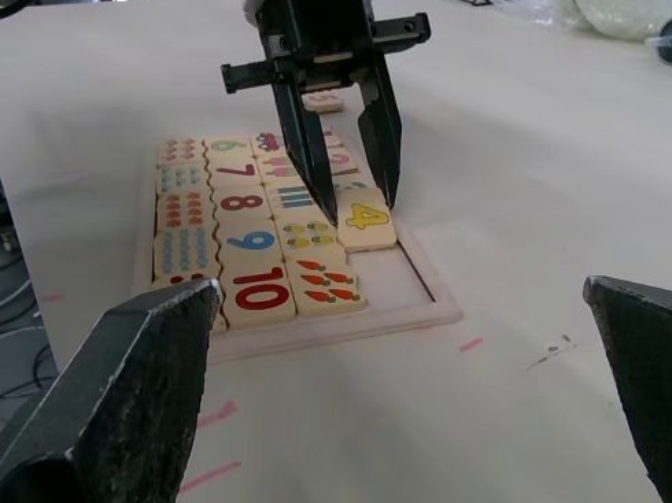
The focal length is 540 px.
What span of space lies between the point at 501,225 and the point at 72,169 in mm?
257

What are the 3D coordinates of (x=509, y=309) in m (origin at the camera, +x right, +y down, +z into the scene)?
(0.075, 0.025, 0.232)

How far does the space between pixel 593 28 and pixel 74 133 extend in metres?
0.62

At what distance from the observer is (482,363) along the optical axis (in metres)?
0.20

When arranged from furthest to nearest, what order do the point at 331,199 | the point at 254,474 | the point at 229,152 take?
the point at 229,152 → the point at 331,199 → the point at 254,474

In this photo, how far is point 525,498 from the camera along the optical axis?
158mm

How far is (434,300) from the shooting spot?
0.772 ft

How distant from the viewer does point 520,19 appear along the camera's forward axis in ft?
2.45

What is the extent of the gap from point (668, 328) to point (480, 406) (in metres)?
0.12

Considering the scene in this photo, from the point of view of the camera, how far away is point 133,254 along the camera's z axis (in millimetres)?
260

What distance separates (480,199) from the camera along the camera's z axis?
1.025ft

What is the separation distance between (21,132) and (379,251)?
281 mm

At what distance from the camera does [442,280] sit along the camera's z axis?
247 millimetres

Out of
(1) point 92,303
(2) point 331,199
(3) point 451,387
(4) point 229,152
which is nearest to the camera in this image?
(3) point 451,387

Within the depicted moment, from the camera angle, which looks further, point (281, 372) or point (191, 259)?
point (191, 259)

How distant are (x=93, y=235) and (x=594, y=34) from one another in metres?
0.66

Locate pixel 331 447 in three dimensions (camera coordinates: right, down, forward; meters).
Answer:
(-0.001, 0.063, 0.173)

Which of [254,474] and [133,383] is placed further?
[254,474]

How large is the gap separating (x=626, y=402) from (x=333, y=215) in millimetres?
201

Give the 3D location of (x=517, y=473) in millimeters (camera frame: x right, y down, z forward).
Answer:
(57, 69, 166)

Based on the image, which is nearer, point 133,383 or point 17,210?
point 133,383

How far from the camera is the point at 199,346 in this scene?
9.4 centimetres

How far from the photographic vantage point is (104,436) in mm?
62
